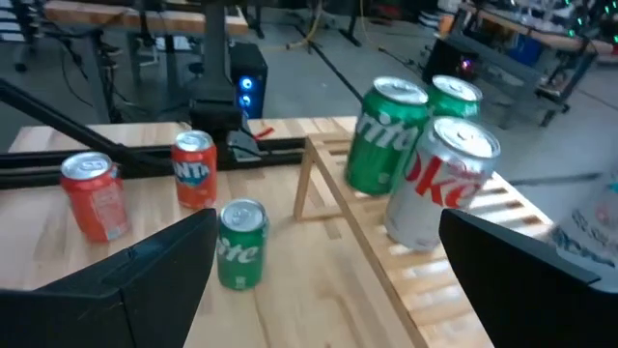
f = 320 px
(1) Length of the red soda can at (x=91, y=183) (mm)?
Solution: Around 126 millimeters.
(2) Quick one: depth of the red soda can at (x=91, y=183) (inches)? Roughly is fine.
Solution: Around 15 inches.
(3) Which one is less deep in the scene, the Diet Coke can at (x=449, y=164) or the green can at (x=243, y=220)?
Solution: The Diet Coke can.
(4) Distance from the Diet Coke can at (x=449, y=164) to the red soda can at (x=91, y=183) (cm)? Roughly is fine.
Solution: Around 41 centimeters.
